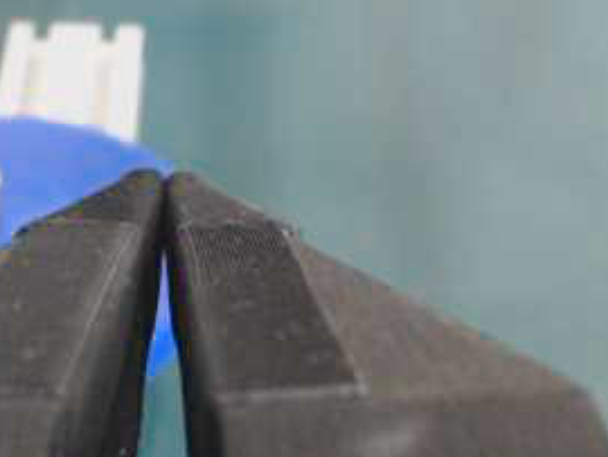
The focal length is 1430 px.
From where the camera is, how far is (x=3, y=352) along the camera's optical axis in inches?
4.04

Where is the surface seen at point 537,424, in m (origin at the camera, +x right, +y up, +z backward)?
(0.014, -0.012, -0.091)

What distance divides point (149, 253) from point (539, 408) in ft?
0.225

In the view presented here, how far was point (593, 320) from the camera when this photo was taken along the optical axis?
54.4cm

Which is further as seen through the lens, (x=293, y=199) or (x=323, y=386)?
(x=293, y=199)

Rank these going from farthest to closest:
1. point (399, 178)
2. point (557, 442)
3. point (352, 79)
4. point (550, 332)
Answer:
point (352, 79) → point (399, 178) → point (550, 332) → point (557, 442)

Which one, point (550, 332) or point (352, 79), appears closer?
point (550, 332)

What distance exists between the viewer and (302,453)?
0.091 m

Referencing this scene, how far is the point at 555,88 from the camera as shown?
666mm

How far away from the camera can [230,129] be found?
62.7cm

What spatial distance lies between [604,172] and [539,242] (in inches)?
2.38

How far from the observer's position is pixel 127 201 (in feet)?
0.483

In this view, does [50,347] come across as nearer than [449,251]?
Yes

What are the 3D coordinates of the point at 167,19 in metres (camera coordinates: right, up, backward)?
(-0.067, 0.104, -0.702)

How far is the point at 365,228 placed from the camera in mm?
573

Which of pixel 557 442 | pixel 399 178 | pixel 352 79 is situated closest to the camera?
pixel 557 442

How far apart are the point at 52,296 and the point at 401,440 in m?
0.037

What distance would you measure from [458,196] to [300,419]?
50.5 centimetres

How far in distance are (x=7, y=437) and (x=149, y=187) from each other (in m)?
0.071

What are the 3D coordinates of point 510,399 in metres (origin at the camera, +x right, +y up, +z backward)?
(0.013, -0.011, -0.093)

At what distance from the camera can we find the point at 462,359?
0.336 feet

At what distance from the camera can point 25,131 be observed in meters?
0.516

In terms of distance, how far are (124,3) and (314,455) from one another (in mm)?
640
